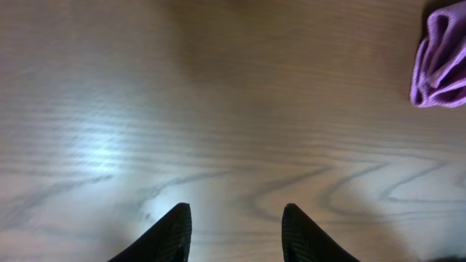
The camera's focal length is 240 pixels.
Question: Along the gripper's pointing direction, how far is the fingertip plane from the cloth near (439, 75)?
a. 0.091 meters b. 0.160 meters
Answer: b.

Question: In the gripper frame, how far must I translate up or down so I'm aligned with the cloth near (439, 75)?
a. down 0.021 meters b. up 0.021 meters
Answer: b.

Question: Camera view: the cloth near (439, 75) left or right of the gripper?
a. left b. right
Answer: b.

